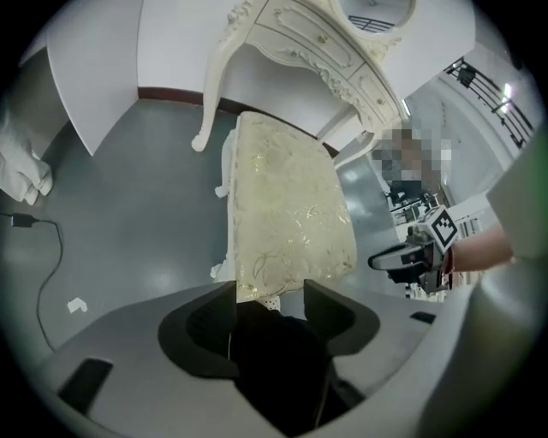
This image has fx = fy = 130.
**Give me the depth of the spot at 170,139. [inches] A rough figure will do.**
The camera is 21 inches from the spot at 170,139.

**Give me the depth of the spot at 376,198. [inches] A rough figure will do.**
It's 94 inches away.

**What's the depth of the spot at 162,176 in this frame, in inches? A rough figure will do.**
Looks like 18 inches.

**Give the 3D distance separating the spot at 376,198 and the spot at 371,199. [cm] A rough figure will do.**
36 centimeters

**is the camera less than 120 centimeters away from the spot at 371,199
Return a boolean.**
False

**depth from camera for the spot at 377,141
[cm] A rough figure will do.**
Roughly 62 centimeters.

